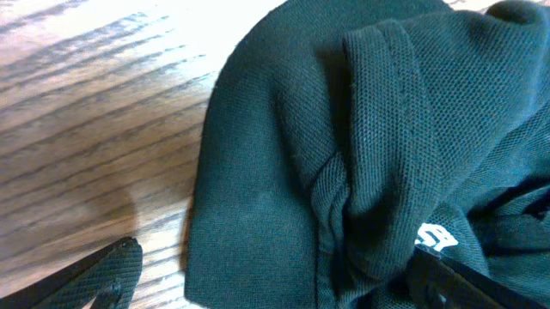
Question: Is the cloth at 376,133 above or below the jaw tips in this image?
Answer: above

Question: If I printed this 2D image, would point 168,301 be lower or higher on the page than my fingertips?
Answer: lower

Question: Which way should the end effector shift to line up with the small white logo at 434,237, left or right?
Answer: right

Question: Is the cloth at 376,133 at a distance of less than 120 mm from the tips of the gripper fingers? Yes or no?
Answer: yes

